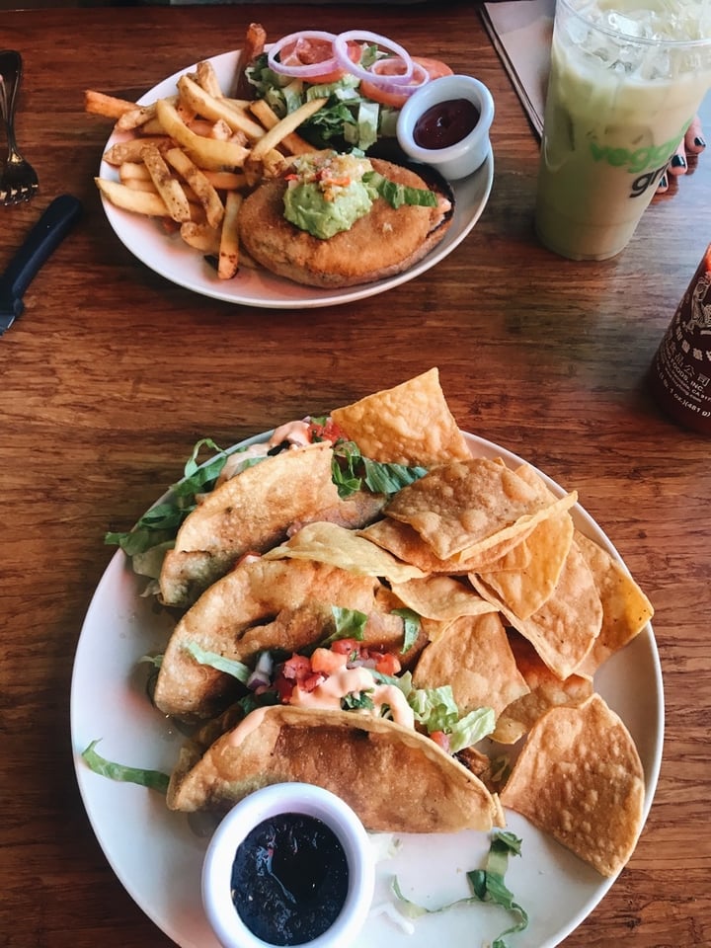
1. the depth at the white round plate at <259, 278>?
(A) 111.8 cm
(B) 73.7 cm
B
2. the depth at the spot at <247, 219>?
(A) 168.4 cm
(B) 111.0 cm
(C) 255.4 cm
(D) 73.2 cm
D
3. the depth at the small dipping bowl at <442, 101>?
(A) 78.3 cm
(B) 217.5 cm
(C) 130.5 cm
A
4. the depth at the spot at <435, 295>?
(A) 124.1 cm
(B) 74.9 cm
B
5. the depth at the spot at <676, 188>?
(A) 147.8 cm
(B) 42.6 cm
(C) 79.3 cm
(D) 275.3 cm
C
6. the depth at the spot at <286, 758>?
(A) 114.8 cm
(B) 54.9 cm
B
